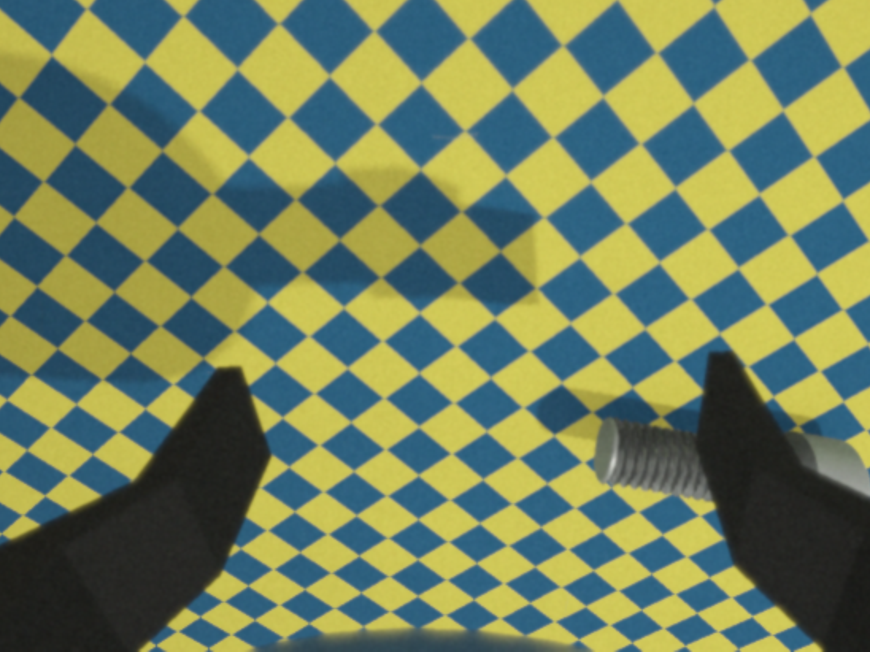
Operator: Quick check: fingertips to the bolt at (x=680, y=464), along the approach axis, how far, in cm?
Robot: 2.1 centimeters
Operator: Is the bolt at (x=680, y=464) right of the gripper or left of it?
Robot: right
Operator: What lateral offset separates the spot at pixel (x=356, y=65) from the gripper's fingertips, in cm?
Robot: 2.4 centimeters to the left
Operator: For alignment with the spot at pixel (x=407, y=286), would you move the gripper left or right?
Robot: left
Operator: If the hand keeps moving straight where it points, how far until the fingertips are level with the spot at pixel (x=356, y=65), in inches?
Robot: 1.7 inches
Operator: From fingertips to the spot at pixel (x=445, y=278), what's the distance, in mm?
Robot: 41 millimeters
